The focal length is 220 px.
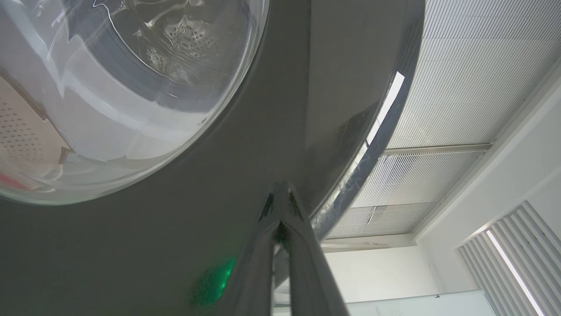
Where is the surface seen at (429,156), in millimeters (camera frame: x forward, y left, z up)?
(1886, -1335, 10)

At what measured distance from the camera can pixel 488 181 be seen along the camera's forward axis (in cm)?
176.2

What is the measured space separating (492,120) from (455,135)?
0.266m

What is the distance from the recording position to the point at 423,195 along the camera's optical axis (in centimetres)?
227.2

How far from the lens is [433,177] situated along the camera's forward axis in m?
2.071

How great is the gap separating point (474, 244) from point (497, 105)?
4.263 feet

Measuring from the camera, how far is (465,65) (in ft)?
4.373

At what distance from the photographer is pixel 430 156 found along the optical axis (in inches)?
74.21

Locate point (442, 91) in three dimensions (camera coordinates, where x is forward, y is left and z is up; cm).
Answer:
(145.4, -112.0, 46.3)

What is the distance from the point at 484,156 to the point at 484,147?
0.088 m

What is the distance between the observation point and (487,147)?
1766 mm

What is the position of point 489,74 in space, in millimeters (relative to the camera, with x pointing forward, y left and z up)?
(1356, -1379, 551)

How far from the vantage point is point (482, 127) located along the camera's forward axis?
163.5 centimetres

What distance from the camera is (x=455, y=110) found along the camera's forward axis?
5.077ft

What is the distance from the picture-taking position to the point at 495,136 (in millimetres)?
1694
